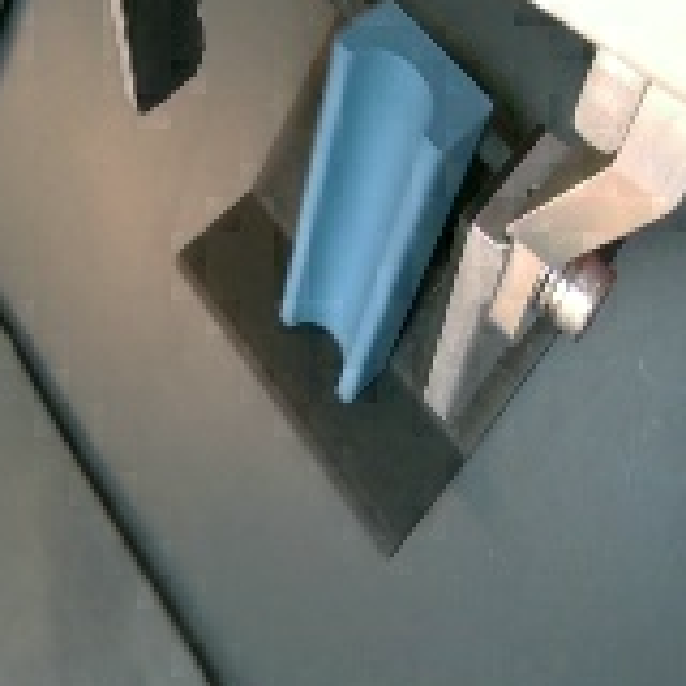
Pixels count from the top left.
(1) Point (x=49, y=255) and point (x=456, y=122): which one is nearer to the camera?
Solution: point (x=456, y=122)
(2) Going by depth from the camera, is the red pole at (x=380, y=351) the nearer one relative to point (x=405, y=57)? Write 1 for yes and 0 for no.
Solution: not visible
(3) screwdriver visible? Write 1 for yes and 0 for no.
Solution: 0
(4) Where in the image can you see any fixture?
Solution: (x=276, y=388)
